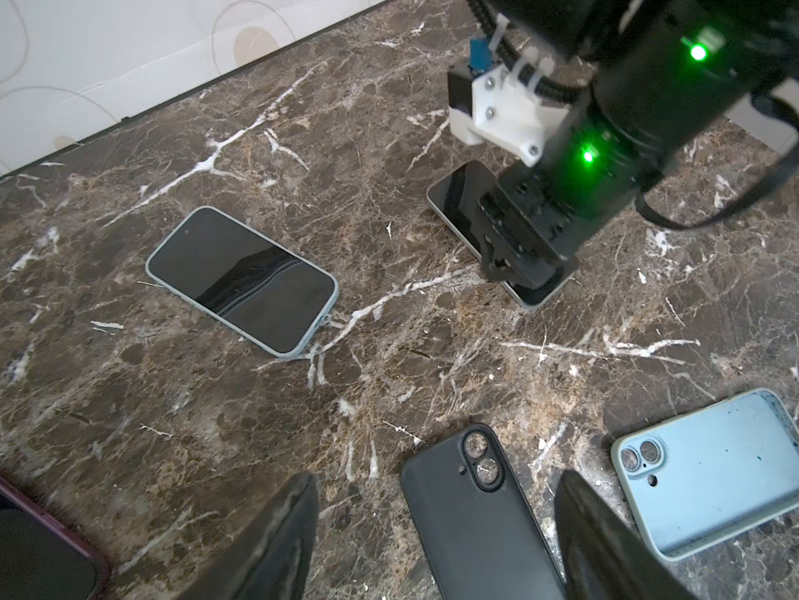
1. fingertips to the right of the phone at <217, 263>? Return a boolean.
true
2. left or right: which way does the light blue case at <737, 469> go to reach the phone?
left
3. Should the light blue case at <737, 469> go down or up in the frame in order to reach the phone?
up
